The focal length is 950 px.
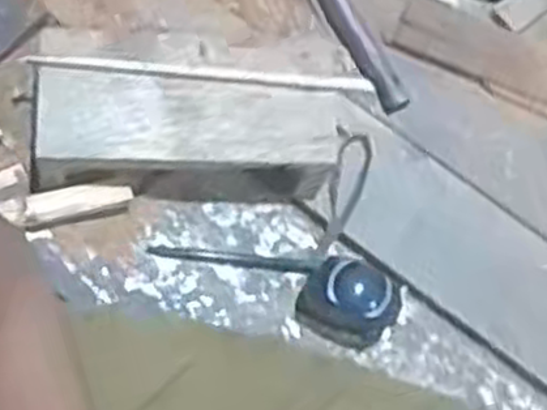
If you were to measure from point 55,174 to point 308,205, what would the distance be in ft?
0.675

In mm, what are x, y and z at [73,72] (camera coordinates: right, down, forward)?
(-148, -99, 701)

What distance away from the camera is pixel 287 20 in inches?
32.07

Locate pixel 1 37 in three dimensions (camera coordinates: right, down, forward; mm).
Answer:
(-217, -134, 749)

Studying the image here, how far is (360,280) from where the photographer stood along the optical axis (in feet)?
2.369

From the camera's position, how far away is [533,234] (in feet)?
2.657

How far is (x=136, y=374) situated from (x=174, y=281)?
21.9cm

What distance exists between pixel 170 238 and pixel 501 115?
30.1 cm

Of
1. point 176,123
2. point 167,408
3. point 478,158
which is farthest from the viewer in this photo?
point 478,158

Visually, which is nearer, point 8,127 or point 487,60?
point 8,127

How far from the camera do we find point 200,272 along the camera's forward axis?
0.742 m

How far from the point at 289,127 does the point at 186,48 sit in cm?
9.8

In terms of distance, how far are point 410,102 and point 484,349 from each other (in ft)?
0.694

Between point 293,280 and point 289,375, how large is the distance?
8.75 inches

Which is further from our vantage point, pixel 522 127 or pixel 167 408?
pixel 522 127

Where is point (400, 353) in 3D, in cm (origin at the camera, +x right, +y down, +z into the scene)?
(9.9, 11.6, 75.5)

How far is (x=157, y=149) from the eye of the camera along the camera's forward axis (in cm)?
69.5

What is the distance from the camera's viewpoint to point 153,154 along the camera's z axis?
693 mm

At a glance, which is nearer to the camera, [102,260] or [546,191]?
[102,260]

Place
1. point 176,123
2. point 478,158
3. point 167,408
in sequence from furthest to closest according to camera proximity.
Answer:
point 478,158
point 176,123
point 167,408

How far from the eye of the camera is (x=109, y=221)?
0.742 metres

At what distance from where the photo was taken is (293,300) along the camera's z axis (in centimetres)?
75.3

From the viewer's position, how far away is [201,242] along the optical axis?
750 millimetres
